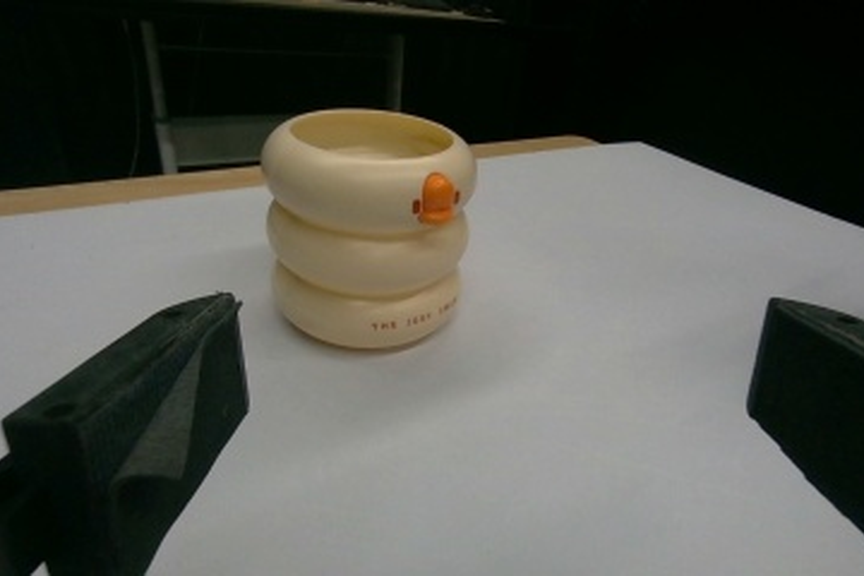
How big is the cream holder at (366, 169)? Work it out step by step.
Physical size ≈ 9.5 cm
Opposite edges: (267, 229), (466, 229)
Size in the image = 466 − 267 = 199 px
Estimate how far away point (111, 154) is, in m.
1.51
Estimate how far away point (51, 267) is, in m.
0.29
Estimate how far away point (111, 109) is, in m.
1.45
